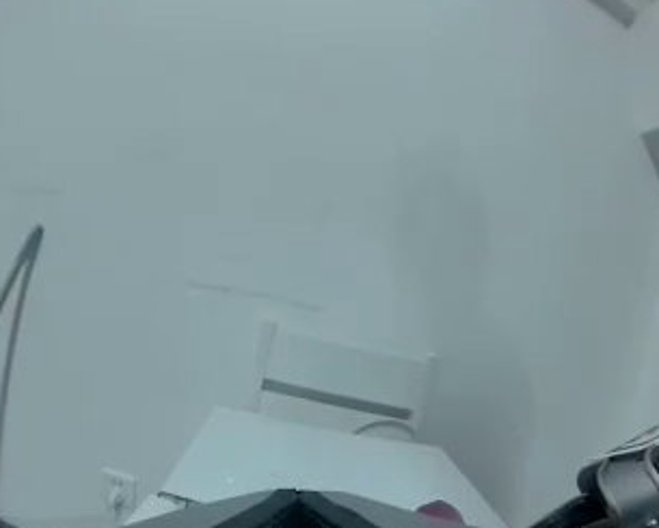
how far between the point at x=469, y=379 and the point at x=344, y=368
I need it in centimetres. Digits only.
27.9

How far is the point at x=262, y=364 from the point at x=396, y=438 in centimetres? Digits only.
30.7

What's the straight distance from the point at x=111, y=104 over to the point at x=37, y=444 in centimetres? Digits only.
80.7

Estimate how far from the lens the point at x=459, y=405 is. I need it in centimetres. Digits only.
63.6

